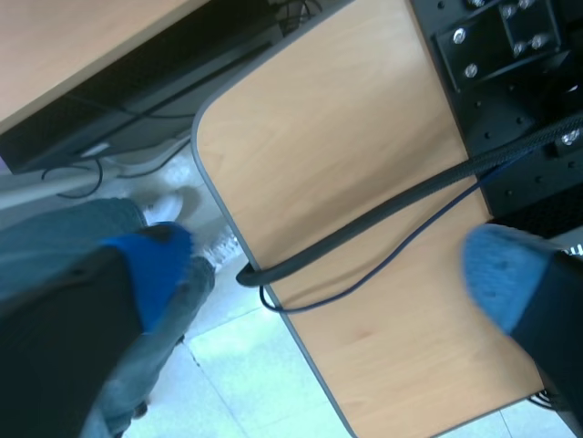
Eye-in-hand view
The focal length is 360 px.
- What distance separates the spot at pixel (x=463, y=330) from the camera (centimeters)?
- about 38.9 cm
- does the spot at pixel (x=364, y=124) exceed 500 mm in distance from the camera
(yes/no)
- no
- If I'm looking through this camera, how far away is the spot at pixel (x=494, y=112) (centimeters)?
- about 31.8 cm
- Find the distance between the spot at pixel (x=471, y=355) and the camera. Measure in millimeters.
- about 397 mm
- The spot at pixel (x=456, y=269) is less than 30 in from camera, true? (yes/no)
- yes
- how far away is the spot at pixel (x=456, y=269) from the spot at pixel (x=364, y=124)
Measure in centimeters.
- about 17.6 cm
